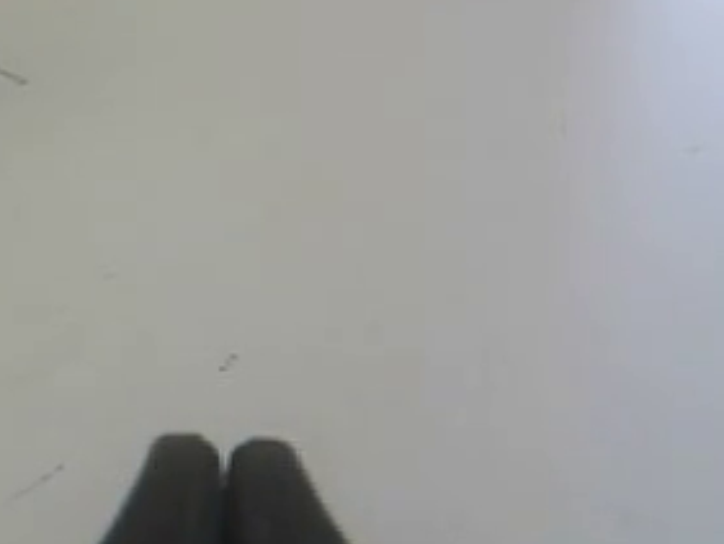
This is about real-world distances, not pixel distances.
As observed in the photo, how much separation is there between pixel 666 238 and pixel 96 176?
0.571 ft

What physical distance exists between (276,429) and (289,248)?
0.072 m

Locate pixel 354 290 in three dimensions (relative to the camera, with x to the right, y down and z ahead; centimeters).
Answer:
(-0.2, 0.5, 36.0)

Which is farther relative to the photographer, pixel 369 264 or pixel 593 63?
pixel 593 63

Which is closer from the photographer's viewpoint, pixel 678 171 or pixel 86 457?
pixel 86 457

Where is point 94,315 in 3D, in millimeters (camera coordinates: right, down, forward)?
(-74, 12, 347)

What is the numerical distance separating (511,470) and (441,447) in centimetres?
1.7

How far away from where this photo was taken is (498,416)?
1.067ft

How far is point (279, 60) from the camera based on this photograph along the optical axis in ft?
1.506

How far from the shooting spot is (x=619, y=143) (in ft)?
1.387

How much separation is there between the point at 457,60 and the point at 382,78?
3.0 cm

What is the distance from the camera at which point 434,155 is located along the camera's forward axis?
0.413 m

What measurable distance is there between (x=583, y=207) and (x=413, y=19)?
127 millimetres

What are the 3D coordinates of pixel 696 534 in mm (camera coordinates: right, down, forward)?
(74, 58, 300)

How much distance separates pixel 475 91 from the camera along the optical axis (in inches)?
17.50

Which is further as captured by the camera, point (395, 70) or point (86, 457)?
point (395, 70)

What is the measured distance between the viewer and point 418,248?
37.5 centimetres

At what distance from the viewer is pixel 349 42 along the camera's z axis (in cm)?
47.0

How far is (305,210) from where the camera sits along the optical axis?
389 millimetres

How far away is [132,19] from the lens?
481 millimetres

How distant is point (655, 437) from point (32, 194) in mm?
197
